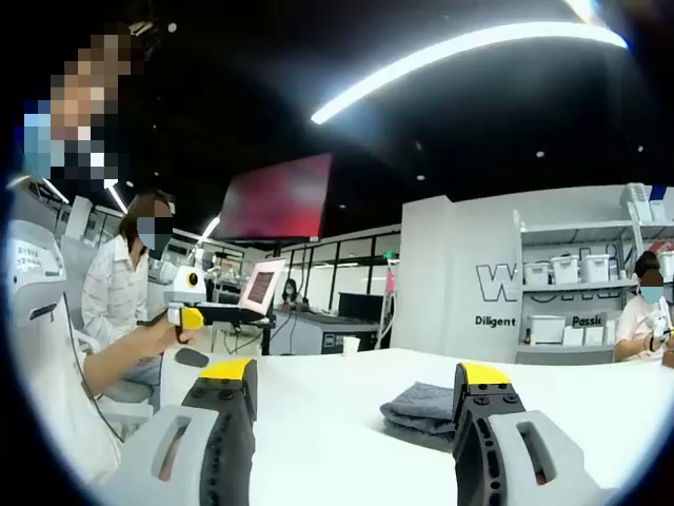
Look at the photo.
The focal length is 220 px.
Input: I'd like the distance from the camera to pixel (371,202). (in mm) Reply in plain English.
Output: Pixel (371,202) lies at roughly 3759 mm from the camera.
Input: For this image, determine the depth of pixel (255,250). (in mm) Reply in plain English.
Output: Seen from the camera, pixel (255,250) lies at a depth of 6280 mm.
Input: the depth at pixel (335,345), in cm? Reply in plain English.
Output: Looking through the camera, pixel (335,345) is about 247.3 cm away.
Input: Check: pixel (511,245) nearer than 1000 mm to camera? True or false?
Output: false
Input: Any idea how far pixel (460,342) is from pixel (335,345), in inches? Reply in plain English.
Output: Taking depth into account, pixel (460,342) and pixel (335,345) are 62.3 in apart.
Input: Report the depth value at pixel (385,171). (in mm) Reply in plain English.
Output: In this image, the depth of pixel (385,171) is roughly 2906 mm.
